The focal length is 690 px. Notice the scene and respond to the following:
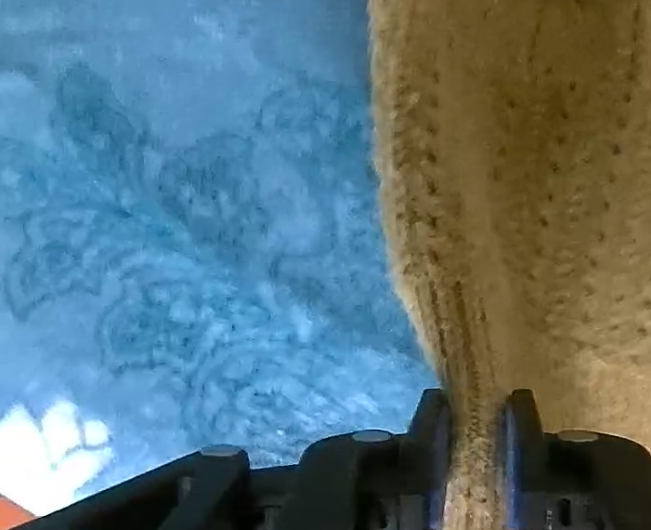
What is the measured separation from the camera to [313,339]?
191 millimetres

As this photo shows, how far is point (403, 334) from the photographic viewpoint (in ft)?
0.652

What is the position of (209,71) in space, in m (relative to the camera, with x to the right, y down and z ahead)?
(-0.036, -0.056, 0.199)

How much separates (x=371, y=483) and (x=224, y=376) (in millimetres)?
91

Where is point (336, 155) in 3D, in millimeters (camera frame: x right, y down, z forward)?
(3, -32, 204)

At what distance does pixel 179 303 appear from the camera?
18.5 centimetres

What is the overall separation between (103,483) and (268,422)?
49 millimetres

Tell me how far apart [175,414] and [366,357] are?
0.184 ft

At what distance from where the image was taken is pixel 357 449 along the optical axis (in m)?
0.101

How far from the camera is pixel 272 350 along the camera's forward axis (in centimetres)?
18.8

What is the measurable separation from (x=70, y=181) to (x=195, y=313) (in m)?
0.051

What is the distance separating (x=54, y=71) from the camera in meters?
0.187

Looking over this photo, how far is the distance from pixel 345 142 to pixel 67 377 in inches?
4.12

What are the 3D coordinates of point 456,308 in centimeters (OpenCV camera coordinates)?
(2.7, 0.9, 14.2)

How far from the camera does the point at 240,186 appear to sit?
19.5cm

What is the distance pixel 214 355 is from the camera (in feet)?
0.604

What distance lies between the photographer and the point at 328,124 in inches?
8.06

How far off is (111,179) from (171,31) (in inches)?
1.92
